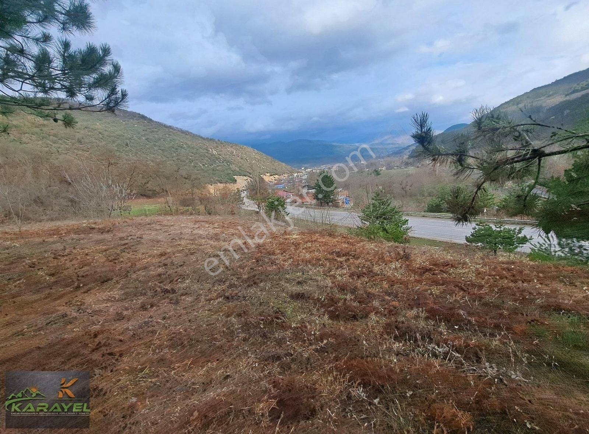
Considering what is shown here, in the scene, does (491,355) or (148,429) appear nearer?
(148,429)

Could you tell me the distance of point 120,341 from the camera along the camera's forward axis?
2.51 m

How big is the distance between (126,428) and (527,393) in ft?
7.67

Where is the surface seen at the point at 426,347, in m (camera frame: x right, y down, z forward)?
(1.03, 1.02, 2.13)

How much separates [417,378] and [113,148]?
99.5ft

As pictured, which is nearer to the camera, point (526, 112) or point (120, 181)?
point (526, 112)

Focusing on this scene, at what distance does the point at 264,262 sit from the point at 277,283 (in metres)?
1.07

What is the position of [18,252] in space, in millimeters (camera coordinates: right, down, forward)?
(-6102, 787, 6035)

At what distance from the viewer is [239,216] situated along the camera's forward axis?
44.2 ft

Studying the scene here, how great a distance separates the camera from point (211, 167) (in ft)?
109

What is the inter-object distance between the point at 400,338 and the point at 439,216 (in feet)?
64.8

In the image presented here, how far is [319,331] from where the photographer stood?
98.3 inches

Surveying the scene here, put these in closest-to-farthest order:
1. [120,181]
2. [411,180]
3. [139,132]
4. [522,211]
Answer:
[522,211] → [120,181] → [411,180] → [139,132]

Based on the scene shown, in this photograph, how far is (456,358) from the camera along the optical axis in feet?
6.44

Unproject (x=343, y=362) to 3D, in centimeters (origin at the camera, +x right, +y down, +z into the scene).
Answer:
(36, 108, 201)

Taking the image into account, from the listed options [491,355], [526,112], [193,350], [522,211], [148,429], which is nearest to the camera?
[148,429]

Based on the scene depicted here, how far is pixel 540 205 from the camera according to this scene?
4121mm

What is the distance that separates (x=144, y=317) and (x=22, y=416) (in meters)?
1.27

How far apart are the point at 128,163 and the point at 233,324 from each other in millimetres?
18100

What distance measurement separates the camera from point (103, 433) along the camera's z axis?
1563mm

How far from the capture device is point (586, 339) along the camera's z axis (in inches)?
79.0

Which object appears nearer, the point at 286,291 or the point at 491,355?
the point at 491,355

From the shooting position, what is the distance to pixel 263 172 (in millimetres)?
38625
